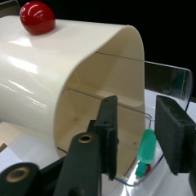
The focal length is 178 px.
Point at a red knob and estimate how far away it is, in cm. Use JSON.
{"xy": [37, 16], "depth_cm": 13.7}
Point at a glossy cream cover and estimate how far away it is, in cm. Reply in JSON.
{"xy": [24, 78], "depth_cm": 11.8}
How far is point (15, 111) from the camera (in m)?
0.126
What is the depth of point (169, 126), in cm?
8.4
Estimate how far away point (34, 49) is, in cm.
12.8
